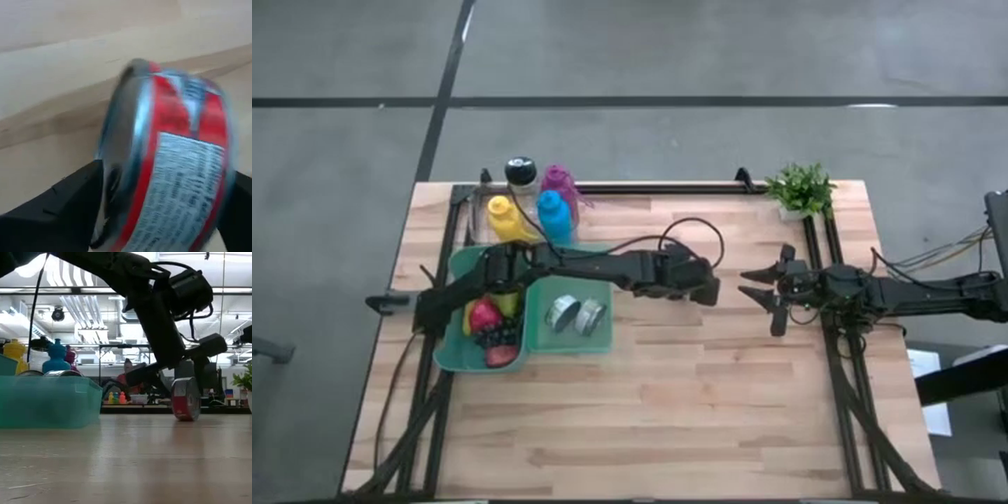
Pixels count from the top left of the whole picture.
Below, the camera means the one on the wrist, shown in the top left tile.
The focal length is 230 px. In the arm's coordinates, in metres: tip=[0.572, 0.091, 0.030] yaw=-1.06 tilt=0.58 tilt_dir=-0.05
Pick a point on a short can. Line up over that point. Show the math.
Short can: pixel (178, 161)
Going straight down, the gripper lands at: (129, 165)
Gap right in the picture ≈ -0.011 m (measured parallel to the ground, though from here the point appears right of the landing spot)
Gap up in the picture ≈ 0.004 m
Picture right, in the arm's axes = (cos(yaw), sin(yaw)) = (cos(-1.06), sin(-1.06)) = (0.489, -0.872)
Picture up, in the arm's axes = (-sin(yaw), cos(yaw)) = (0.872, 0.489)
Move = gap right × picture right + gap up × picture up = -0.011 × (0.489, -0.872) + 0.004 × (0.872, 0.489) = (-0.002, 0.012) m
Target = tip + move = (0.572, 0.091) + (-0.002, 0.012) = (0.570, 0.103) m
Length of the move = √((-0.002)² + 0.012²) = 0.012 m
Already lined up (within 0.02 m)? 0.012 < 0.02, so yes
